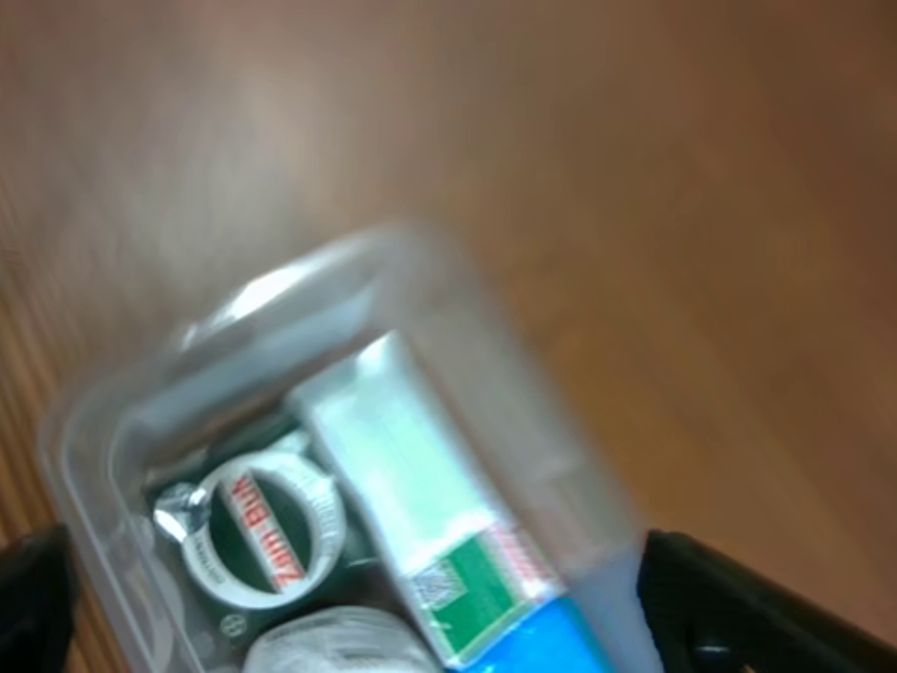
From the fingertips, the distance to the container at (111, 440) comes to 19.5 cm.
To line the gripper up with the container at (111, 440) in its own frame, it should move 11.2 cm left and 7.5 cm down.
